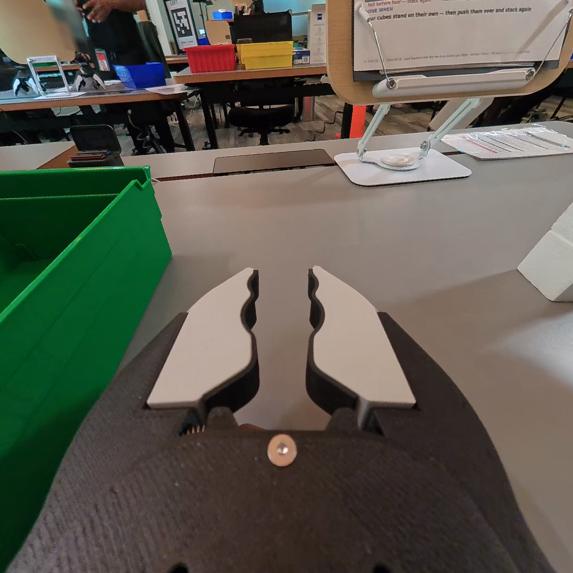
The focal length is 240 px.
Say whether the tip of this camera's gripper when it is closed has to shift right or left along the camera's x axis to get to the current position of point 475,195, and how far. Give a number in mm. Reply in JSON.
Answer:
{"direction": "right", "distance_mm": 304}

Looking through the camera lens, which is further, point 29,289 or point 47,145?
point 47,145

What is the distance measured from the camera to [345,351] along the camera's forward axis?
0.08 m

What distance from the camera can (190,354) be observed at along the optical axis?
7.6cm

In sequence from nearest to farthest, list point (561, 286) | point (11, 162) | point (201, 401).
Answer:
point (201, 401) < point (561, 286) < point (11, 162)

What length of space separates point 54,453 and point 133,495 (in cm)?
15.6

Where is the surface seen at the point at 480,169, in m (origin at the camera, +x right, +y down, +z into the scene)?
(0.367, -0.220, 0.454)

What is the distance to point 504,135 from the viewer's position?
59.0 centimetres

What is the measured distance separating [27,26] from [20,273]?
1768 millimetres

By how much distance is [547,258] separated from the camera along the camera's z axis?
0.23 metres

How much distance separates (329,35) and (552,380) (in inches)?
16.99

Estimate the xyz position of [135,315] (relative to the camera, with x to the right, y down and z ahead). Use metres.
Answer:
(-0.139, 0.027, 0.220)

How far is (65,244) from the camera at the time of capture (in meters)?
0.29

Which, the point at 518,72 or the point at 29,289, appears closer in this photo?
the point at 29,289

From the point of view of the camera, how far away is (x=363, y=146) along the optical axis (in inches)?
18.26

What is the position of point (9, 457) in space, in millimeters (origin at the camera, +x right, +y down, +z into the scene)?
(-132, 81, 115)

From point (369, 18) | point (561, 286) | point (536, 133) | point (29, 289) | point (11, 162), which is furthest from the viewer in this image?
point (536, 133)

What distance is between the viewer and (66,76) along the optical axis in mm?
1286

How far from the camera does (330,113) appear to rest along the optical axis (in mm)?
4059

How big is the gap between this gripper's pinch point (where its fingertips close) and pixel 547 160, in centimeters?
66.1

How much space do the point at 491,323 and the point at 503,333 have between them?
12mm

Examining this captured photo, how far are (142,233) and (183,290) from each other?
6.8 centimetres

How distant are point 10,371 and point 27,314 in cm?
2.7

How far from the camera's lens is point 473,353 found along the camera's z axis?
198 millimetres

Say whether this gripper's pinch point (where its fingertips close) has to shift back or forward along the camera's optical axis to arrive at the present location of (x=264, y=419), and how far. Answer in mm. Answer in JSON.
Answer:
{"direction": "forward", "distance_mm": 24}

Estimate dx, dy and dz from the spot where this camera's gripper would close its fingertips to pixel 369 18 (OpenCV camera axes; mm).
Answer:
(103, -318, 149)

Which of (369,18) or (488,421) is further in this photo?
(369,18)
